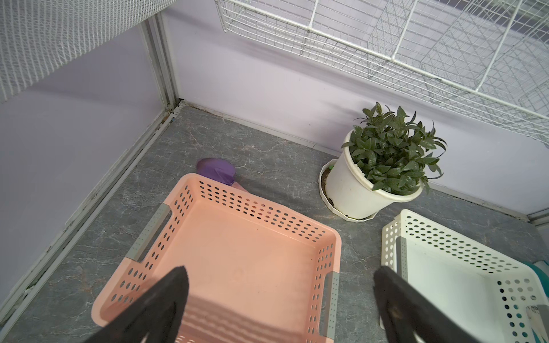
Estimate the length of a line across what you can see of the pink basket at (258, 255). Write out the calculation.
Physical size ≈ 30.1 cm
Edge pixels: (132, 246), (337, 292)
Size in the image = √((337 - 132)² + (292 - 246)²) = 210 px
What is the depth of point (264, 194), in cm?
44.7
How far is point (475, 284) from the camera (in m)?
0.43
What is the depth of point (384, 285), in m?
0.09
